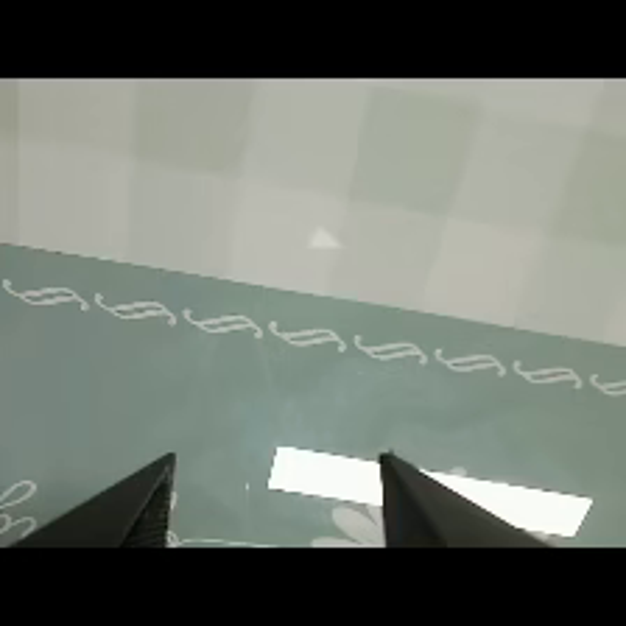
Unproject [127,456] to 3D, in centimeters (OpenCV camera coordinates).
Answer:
(-6.7, 5.0, 29.8)

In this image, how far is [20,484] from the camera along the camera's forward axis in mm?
304

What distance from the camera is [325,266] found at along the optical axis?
0.260m

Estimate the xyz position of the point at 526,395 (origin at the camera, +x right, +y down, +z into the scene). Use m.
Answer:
(0.115, 0.021, 0.289)

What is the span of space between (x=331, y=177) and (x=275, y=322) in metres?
0.064

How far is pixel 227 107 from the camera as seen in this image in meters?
0.233

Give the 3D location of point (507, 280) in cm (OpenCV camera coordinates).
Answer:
(9.7, -2.8, 26.5)

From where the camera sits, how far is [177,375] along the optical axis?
0.280 m

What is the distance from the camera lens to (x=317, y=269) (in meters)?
0.260

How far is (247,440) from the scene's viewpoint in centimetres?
29.6

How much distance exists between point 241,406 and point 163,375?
0.038 meters

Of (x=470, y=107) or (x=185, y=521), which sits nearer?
(x=470, y=107)

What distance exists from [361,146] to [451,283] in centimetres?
6.8

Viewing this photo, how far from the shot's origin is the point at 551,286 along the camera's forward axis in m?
0.267

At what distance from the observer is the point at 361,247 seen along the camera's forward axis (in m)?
0.257

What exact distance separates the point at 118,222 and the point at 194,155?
4.0 cm

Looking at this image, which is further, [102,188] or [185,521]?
[185,521]

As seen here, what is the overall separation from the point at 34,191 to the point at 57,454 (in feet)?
0.397

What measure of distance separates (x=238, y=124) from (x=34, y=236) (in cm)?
9.1

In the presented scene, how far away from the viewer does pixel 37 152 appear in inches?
9.33
